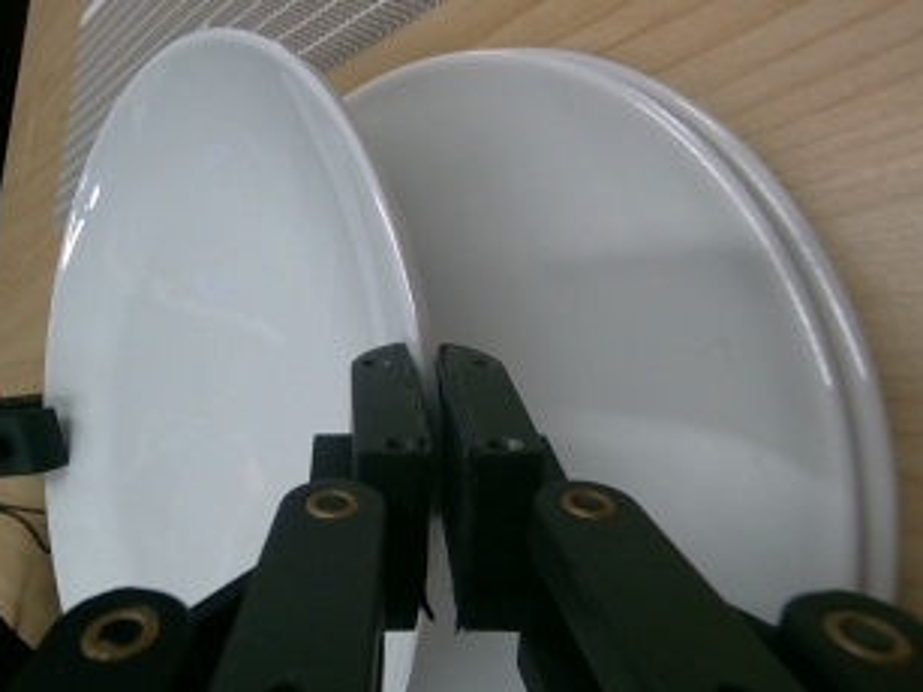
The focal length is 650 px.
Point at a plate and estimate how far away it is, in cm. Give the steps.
Location: (611, 272)
Edge pixels: (407, 66), (888, 559)
Span in pixels = √((888 − 407)² + (559 − 66)²) = 689 px
Actual span ≈ 13.7 cm
Distance from the camera = focal length × actual span ÷ span in pixels = 650 × 13.7 ÷ 689 = 12.9 cm
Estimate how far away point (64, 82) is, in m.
0.484
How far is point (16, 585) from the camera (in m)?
0.428
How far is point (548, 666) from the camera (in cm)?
7.2
